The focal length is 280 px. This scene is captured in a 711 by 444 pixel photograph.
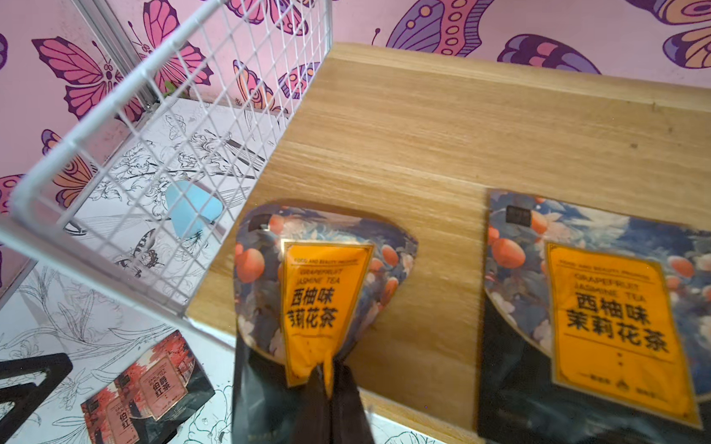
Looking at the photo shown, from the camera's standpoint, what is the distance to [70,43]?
0.416 meters

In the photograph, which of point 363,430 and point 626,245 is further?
point 626,245

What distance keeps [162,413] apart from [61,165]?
338 mm

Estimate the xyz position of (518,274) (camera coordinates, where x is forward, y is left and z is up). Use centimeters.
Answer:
(11.6, -6.2, -1.9)

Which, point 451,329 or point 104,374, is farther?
point 104,374

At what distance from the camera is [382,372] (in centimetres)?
10.0

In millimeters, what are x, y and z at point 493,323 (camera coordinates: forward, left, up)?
(108, -49, -34)

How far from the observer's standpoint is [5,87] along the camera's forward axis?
1.149 ft

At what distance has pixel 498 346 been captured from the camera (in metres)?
0.104

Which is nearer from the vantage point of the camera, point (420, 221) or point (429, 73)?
point (420, 221)

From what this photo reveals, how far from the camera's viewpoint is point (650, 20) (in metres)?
0.348

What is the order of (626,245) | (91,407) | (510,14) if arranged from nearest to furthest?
(626,245)
(91,407)
(510,14)

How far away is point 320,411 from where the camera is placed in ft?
0.239

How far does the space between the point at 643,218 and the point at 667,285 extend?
3.1 centimetres

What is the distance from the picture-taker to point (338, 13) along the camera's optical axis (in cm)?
39.7

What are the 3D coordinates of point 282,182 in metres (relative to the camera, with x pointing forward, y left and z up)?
(0.139, 0.037, 0.018)

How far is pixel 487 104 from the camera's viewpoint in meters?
0.168

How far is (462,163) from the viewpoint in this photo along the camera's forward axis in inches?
5.73

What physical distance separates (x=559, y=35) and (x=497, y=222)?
37.7 centimetres

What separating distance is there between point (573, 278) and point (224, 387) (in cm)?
33.5

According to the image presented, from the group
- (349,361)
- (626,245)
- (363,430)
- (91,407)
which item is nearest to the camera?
(363,430)

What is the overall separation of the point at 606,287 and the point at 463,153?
2.97 inches

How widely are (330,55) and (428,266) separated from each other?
0.498 ft
